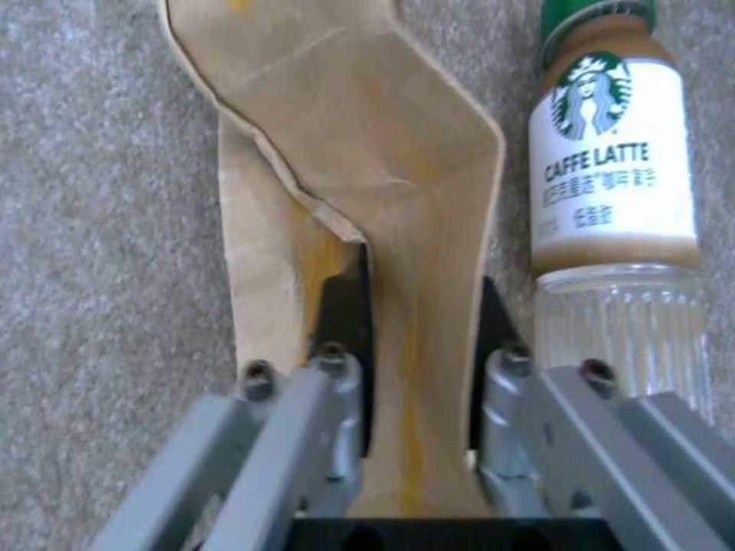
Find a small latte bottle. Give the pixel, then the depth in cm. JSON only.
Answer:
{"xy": [612, 177], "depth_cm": 12.7}

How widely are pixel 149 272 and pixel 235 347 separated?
0.038 m

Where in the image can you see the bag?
(367,130)

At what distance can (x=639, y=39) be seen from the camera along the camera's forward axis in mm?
133

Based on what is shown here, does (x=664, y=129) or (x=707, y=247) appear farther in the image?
(x=707, y=247)

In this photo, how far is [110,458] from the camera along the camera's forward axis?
0.130 meters

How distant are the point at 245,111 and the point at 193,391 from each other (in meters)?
0.078

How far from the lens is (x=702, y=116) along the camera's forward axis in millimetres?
191

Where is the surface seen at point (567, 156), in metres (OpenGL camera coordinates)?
(0.073, 0.033, -0.136)

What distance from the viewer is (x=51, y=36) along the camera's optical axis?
140 millimetres

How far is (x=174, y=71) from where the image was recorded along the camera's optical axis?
0.145 metres

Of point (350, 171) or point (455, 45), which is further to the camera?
point (455, 45)

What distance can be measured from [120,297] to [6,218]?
1.76 inches

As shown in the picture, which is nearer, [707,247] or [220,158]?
[220,158]

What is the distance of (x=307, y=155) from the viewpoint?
5.12 inches

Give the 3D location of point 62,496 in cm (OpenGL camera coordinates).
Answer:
(-10.5, -5.7, -12.7)

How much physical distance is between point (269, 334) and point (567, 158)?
11.8 centimetres

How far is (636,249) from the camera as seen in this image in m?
0.122

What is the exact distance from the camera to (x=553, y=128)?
0.464 feet
